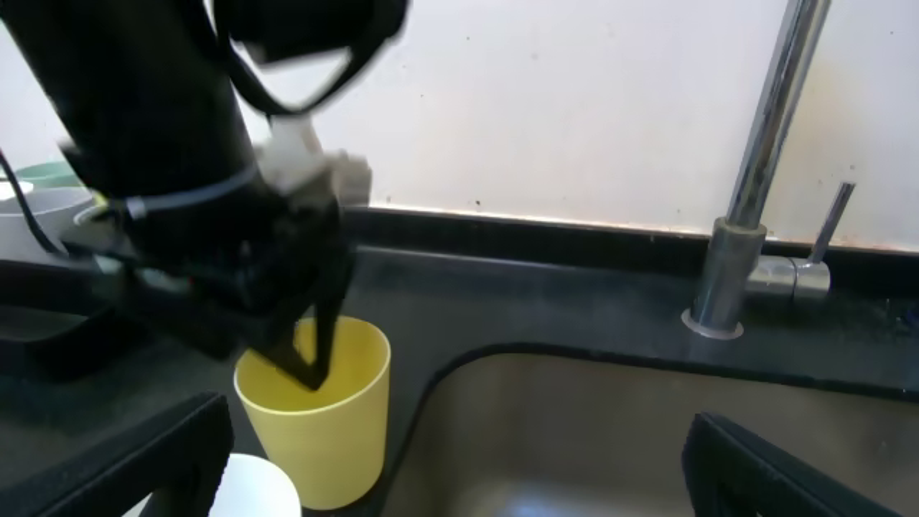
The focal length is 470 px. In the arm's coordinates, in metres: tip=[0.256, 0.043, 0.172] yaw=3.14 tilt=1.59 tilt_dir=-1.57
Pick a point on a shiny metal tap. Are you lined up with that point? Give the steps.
Shiny metal tap: at (760, 158)
Where the gripper would land if lowered vertically: below the picture
Gap right in the picture ≈ 0.211 m
Gap up in the picture ≈ 0.263 m
Picture right, in the arm's axes = (cos(yaw), sin(yaw)) = (cos(3.14), sin(3.14)) = (-1.000, 0.002)
Picture up, in the arm's axes = (-sin(yaw), cos(yaw)) = (-0.002, -1.000)
Move = gap right * picture right + gap up * picture up = 0.211 * (-1.000, 0.002) + 0.263 * (-0.002, -1.000) = (-0.212, -0.263) m
Target = tip + move = (0.256, 0.043) + (-0.212, -0.263) = (0.044, -0.220) m
Distance to move = sqrt((-0.212)^2 + (-0.263)^2) = 0.338 m
Lined up (within 0.02 m)? 0.338 >= 0.02, so no
